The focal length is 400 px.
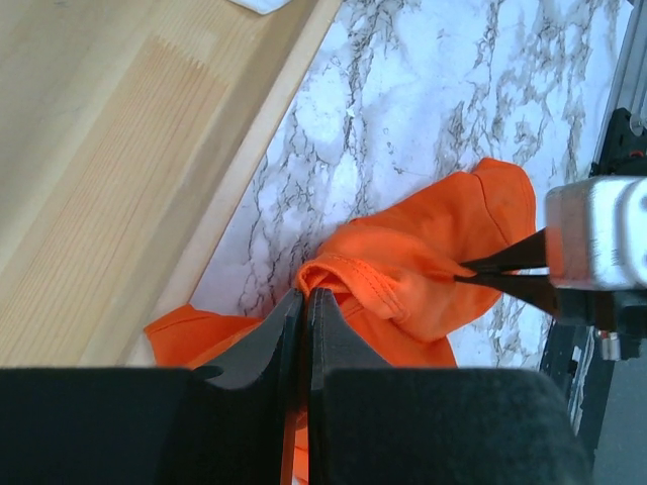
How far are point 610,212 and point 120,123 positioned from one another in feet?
0.882

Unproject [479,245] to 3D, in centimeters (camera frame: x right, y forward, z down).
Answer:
(12.5, 32.5, -0.2)

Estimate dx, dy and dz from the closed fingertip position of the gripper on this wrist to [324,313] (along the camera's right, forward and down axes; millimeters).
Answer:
(6, -37, 0)

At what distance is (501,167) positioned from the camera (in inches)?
14.66

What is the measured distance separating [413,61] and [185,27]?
0.665ft

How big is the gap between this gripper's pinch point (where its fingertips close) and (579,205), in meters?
0.107

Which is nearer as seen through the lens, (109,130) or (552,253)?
(552,253)

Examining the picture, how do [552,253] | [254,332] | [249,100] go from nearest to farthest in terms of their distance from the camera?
1. [254,332]
2. [552,253]
3. [249,100]

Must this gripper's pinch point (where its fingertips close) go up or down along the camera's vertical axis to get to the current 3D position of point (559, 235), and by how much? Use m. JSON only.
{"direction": "up", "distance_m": 0.023}

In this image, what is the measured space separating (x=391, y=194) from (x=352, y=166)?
0.045 m

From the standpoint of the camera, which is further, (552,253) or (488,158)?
(488,158)

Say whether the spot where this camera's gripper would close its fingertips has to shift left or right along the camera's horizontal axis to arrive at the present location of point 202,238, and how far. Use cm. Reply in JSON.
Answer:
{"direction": "left", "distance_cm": 6.5}

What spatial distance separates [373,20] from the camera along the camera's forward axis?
34.8 cm

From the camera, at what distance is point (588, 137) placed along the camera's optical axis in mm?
477

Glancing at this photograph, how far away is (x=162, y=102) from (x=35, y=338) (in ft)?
0.546

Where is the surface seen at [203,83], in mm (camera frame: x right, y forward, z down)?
(-87, 277, -116)

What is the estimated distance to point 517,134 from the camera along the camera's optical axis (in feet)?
1.385

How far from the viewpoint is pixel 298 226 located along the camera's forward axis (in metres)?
0.310

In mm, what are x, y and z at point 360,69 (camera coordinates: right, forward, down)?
(29, 340, -154)

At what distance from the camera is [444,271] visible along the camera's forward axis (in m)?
0.292

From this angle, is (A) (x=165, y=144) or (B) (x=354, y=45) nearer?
(A) (x=165, y=144)

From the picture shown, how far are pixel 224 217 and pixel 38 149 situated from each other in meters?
0.119

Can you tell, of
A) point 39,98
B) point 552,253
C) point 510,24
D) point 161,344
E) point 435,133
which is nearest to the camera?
point 552,253

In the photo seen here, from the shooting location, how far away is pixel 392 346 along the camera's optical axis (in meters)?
0.277

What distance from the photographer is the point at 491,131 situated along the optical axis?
406 millimetres

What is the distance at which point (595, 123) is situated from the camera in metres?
0.485
